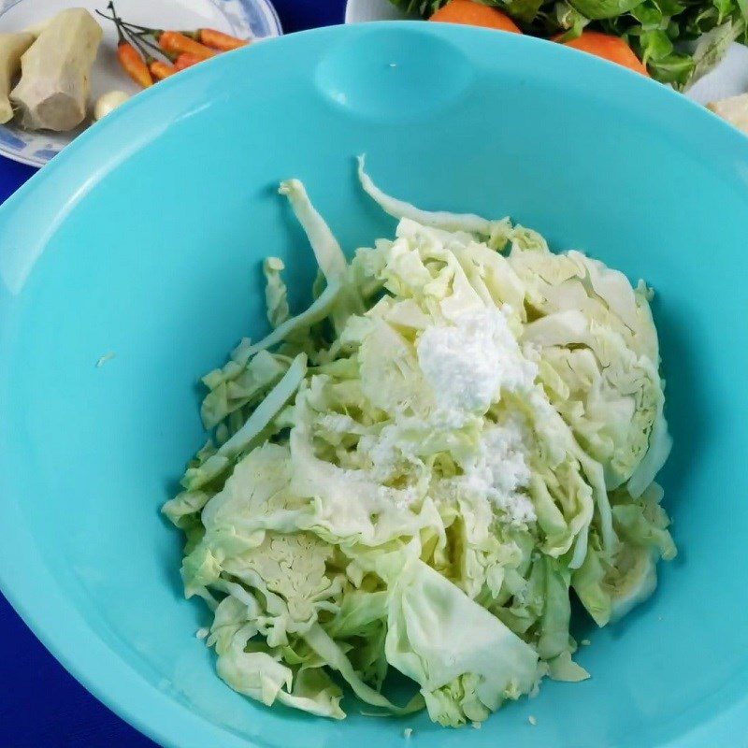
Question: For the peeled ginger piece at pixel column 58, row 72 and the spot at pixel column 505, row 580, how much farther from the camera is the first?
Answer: 6.4 inches.

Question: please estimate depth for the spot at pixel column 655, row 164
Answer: 21.5 inches.

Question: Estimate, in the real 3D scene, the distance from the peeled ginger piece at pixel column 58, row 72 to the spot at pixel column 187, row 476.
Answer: 10.1 inches.

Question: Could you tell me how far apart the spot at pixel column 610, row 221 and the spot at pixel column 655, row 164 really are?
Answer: 1.4 inches.

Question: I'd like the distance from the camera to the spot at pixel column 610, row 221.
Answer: 22.4 inches.

